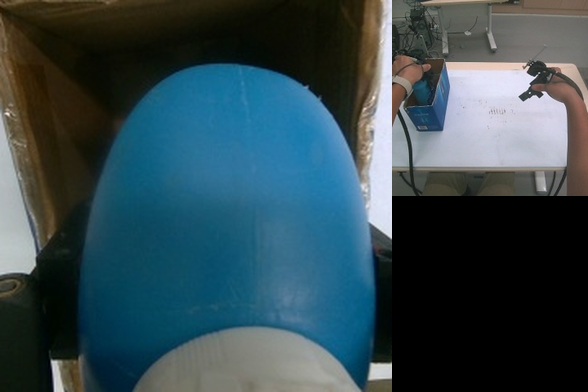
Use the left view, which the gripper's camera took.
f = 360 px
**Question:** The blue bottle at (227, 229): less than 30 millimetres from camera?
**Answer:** No.

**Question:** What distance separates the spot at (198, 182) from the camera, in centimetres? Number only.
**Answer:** 6.9

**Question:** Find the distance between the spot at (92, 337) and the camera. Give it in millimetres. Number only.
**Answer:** 66

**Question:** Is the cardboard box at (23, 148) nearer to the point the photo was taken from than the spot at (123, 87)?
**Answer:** Yes.

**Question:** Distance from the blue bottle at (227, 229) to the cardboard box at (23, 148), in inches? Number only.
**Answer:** 2.7

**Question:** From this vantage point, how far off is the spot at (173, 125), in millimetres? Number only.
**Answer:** 75

